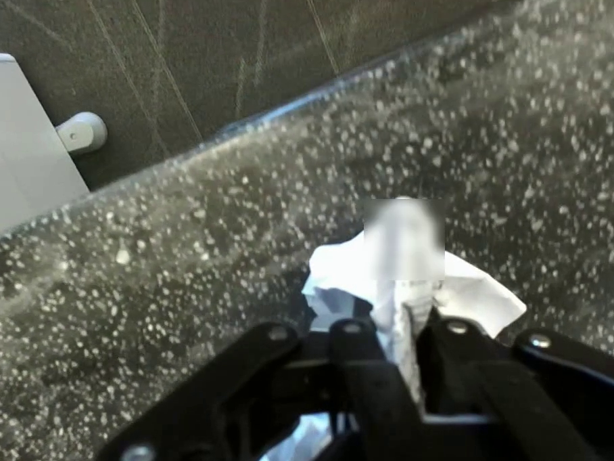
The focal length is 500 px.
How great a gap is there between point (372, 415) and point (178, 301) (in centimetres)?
11.2

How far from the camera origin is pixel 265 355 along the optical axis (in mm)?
112

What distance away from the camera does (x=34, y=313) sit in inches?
7.36

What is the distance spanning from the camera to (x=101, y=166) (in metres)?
1.049

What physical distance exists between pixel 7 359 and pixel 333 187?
147 mm

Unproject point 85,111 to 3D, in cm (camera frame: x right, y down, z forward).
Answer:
(-45.7, -24.6, 101.5)

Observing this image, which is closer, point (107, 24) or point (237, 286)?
point (237, 286)

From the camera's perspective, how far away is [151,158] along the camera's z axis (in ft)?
3.413

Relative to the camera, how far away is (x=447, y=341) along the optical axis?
12.7 centimetres

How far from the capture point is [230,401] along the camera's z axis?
97 mm

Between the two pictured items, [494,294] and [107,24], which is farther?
[107,24]

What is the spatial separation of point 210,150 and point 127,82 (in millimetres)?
932

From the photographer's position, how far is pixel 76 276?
0.181 meters

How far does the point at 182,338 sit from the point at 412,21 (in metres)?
0.905

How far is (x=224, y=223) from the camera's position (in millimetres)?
173

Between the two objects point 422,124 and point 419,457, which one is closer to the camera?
point 419,457

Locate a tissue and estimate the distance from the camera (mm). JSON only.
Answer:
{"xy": [410, 272], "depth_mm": 143}

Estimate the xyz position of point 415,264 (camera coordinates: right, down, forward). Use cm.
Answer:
(3.1, 1.0, 14.5)
